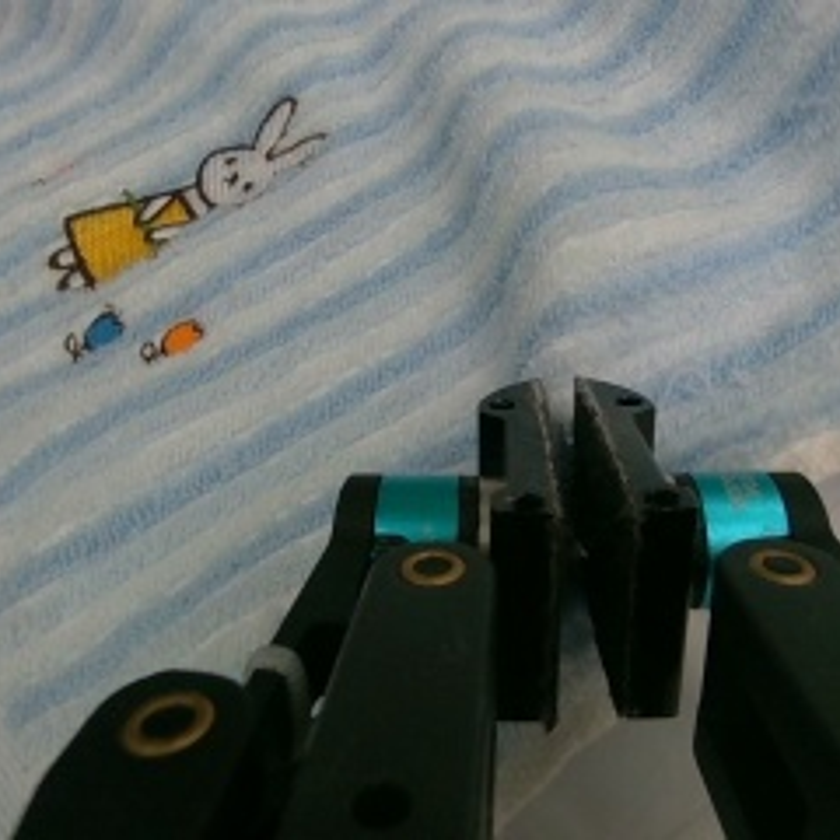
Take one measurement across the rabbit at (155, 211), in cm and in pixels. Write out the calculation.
True span ≈ 7.2 cm
Edge pixels: (56, 267), (288, 138)
Span in pixels = √((288 - 56)² + (267 - 138)²) = 265 px
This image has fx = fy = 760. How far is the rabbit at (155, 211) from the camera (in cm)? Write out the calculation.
Depth = focal length × true span / span in pixels = 760 × 7.2 / 265 = 20.6 cm
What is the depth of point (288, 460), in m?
0.165
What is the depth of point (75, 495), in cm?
17.4
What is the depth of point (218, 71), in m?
0.222
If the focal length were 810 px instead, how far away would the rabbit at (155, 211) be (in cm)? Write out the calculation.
Depth = focal length × true span / span in pixels = 810 × 7.2 / 265 = 22.0 cm
